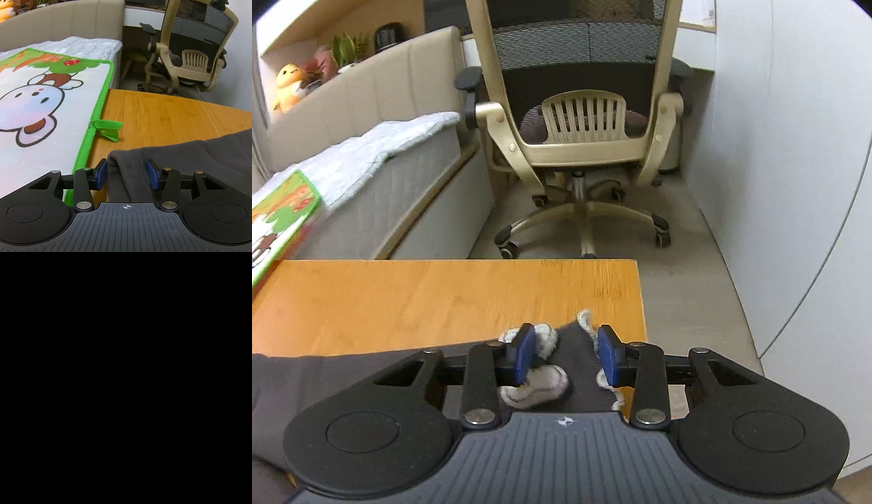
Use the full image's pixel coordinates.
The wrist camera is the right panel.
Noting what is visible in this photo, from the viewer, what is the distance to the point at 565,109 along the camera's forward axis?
24.26 inches

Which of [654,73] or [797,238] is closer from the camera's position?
[797,238]

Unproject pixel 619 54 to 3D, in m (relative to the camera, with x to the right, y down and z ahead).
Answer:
(0.137, -0.494, 0.543)

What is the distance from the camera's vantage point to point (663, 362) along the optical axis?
0.082 meters

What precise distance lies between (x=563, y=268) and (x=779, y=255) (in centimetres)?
62.0

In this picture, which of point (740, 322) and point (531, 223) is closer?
point (740, 322)

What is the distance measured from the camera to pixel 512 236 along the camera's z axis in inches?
39.29

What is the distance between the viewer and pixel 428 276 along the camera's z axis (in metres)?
0.232

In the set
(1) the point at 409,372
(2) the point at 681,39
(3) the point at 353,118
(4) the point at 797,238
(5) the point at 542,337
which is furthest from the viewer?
(3) the point at 353,118

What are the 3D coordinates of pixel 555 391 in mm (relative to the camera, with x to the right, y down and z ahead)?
(-3, 60, 129)

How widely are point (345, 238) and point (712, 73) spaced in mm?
1223

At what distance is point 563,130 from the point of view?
63.7cm

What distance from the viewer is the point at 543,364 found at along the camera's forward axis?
137mm

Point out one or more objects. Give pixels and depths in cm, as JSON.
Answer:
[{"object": "office chair", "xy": [581, 128], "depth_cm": 63.5}]

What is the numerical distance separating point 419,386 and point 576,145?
2.155ft

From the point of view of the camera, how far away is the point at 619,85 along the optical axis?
0.596m

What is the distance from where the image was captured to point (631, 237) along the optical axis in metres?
1.060

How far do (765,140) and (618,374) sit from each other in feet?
2.561
